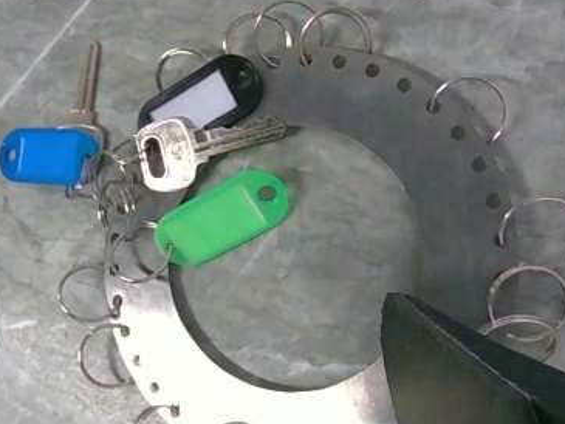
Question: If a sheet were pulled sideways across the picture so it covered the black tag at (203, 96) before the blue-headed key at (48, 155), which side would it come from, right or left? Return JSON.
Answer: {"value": "right"}

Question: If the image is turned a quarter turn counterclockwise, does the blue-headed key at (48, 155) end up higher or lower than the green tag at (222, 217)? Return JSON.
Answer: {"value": "lower"}

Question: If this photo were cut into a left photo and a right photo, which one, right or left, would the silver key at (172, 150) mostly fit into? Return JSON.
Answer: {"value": "left"}

